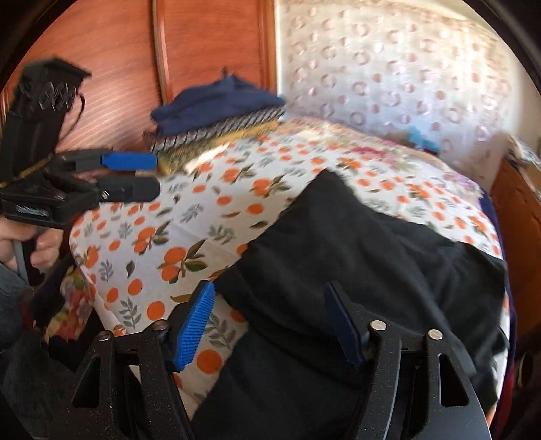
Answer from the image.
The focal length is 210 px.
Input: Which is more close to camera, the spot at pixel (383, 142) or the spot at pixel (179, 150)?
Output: the spot at pixel (179, 150)
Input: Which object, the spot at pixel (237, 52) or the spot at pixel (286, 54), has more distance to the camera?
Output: the spot at pixel (286, 54)
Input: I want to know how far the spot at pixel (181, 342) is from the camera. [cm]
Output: around 7 centimetres
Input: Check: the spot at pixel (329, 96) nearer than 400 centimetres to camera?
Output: yes
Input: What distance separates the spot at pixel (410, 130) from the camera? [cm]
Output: around 138 centimetres
